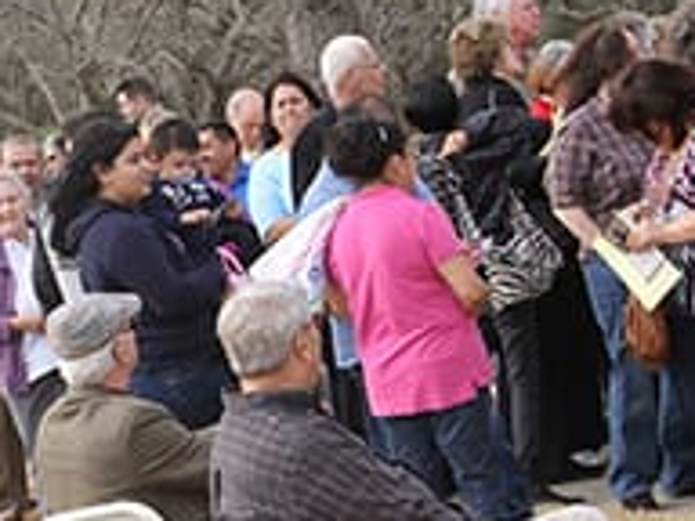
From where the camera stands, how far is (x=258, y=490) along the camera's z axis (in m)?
5.68

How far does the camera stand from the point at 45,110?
27165 mm

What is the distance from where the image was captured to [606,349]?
31.2 feet

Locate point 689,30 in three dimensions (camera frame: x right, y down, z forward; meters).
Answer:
(1.12, -0.75, 7.85)

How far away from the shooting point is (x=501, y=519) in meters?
7.99

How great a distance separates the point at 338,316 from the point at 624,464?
1248 millimetres

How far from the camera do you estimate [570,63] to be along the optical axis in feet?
27.0

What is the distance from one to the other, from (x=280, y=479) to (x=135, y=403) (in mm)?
955

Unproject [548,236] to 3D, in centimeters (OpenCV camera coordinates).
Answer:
(78, -9, 920)

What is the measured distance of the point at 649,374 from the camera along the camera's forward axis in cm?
893

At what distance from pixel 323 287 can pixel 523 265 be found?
1155mm

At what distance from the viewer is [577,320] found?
32.0ft

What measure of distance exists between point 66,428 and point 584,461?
4061mm

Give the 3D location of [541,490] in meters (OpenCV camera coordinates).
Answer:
(0.78, 0.93, 9.48)

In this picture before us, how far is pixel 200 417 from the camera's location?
28.3ft

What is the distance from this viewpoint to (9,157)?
1131 centimetres
